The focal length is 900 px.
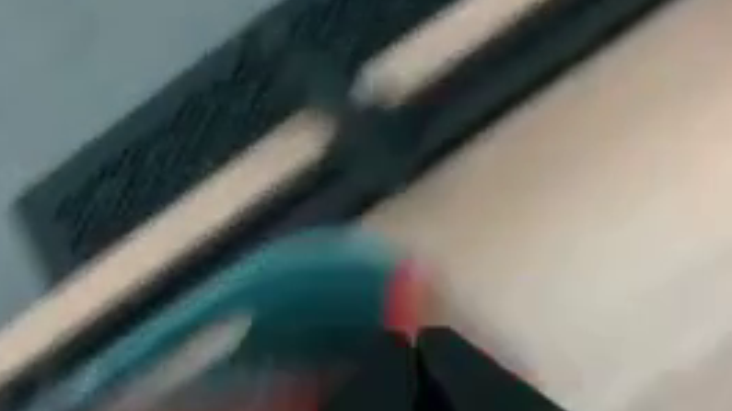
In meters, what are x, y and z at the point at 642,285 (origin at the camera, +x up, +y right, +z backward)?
(-0.024, 0.081, -0.266)

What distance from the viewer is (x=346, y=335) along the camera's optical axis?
9.21 inches

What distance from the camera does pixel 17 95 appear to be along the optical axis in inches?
58.46

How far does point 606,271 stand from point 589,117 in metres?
0.051

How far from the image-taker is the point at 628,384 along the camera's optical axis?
25.8 cm

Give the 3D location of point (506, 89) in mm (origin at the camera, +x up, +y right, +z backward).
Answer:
(37, 44, -288)

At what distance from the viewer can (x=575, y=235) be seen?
0.907ft

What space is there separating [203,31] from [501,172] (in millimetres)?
1188

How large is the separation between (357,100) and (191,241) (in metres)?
0.071

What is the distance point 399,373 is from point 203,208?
0.215 m

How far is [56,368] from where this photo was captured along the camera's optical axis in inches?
12.23

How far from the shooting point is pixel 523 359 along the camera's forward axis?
26.9 cm

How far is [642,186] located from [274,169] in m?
0.115

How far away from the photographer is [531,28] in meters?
0.286

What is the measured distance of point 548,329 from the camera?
27.0cm

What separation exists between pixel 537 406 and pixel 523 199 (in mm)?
206

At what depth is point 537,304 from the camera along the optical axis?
273 mm

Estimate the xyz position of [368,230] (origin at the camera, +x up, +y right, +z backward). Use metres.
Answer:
(-0.008, 0.001, -0.296)
